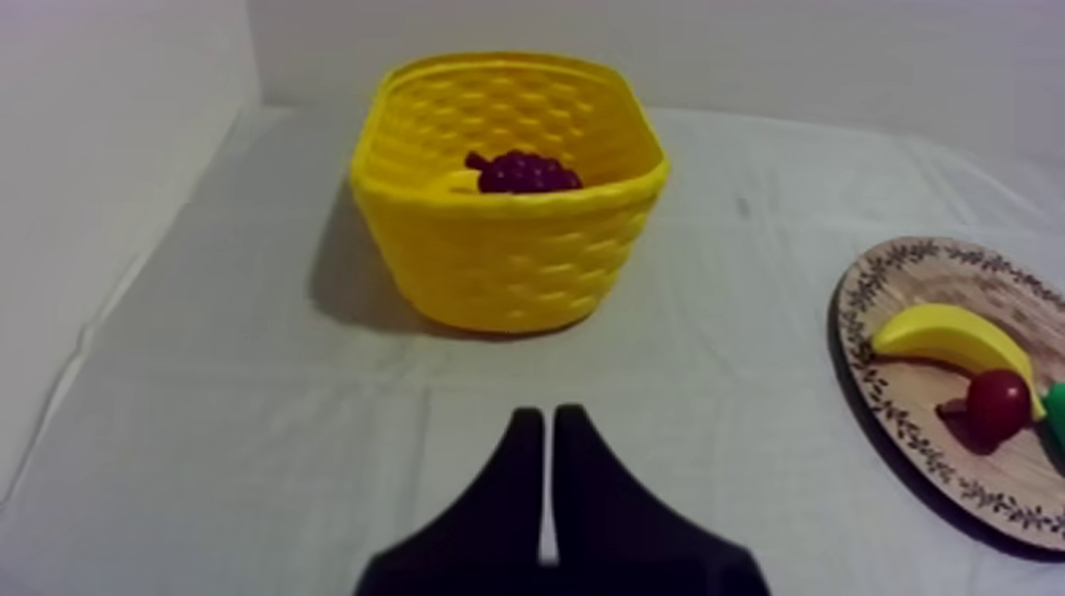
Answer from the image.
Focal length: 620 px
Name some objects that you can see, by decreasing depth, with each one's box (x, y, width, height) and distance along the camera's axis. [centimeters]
- purple toy grapes: [464, 151, 119, 42]; 45.9 cm
- yellow toy banana: [872, 303, 174, 117]; 36.3 cm
- yellow basket: [350, 52, 319, 281]; 34.4 cm
- red toy cherry: [965, 369, 67, 76]; 30.8 cm
- round patterned plate: [830, 238, 235, 314]; 29.5 cm

